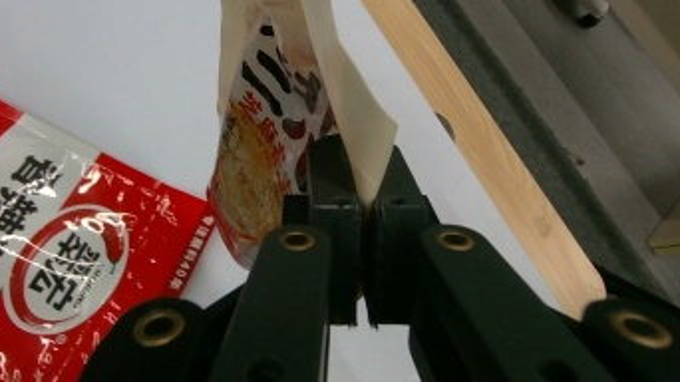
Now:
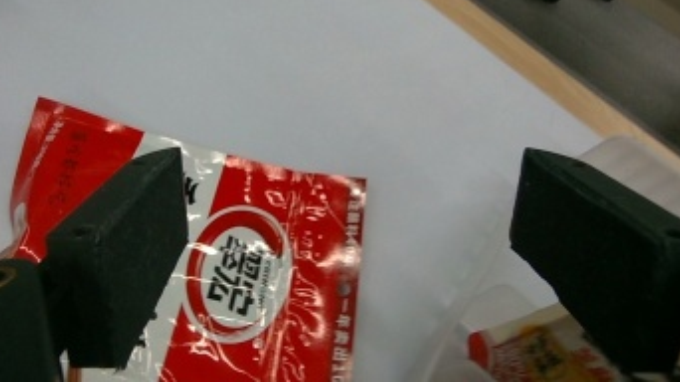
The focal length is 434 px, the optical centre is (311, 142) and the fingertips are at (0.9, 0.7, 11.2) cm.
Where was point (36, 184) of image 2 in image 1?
out of view
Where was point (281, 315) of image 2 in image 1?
[93, 318]
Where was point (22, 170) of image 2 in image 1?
out of view
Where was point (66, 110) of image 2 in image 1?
out of view
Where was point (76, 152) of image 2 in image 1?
out of view
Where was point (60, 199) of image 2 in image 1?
out of view
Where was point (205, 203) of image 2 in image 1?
[61, 196]
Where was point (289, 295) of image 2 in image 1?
[107, 301]
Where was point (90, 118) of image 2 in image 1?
out of view
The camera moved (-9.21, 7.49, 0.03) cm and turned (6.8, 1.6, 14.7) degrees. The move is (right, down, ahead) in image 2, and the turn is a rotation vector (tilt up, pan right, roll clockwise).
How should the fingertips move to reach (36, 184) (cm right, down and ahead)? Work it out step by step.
In image 1: out of view, so can't triangulate
Estimated depth: about 24.1 cm
Right of the camera = (x - centre x) * depth / focal length = (36 - 311) * 24.1 / 434 = -15.3 cm
Down from the camera = (y - centre y) * depth / focal length = (184 - 142) * 24.1 / 434 = 2.3 cm
From the fingertips = (right, down, depth) - fingertips = (-15.3, 2.3, 24.1) - (0.9, 0.7, 11.2) = (-16.2, 1.6, 12.9) cm
If I closed now, would that point be between the fingertips? no
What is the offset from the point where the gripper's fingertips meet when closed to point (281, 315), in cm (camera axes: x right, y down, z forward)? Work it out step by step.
In image 1: (93, 318)
Lens distortion: small
Without the rotation = (93, 318) rotated by (-6.8, -1.6, -14.7) degrees = (126, 441)
Parallax in x = 126 - 281 = -155 px
Pixels from centre = 126 - 311 = -185 px
Depth = (focal length * move right - pixels from centre * move ahead) / parallax = (434 * (-9.21) - (-185) * 0.03) / (-155) = (-3997.14 - (-5.55)) / (-155) = -3991.59 / (-155) = 25.8 cm
Right of the camera = (x - centre x) * depth / focal length = (281 - 311) * 25.8 / 434 = -1.8 cm
Down from the camera = (y - centre y) * depth / focal length = (315 - 142) * 25.8 / 434 = 10.3 cm
From the fingertips = (right, down, depth) - fingertips = (-1.8, 10.3, 25.8) - (0.9, 0.7, 11.2) = (-2.7, 9.6, 14.6) cm
If I closed now, would that point be between the fingertips? no
